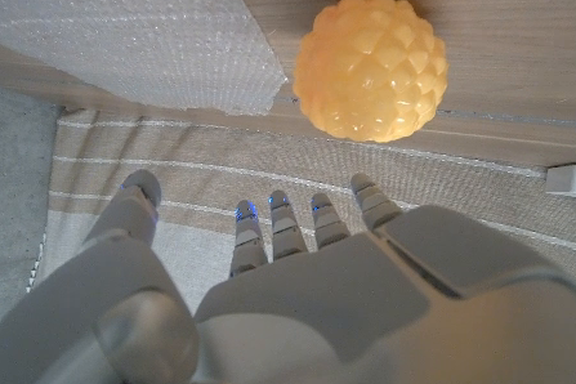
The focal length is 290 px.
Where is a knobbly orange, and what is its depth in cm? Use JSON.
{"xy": [370, 68], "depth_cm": 15.9}
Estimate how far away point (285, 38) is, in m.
0.258
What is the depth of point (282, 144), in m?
0.734
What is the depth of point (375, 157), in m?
0.663
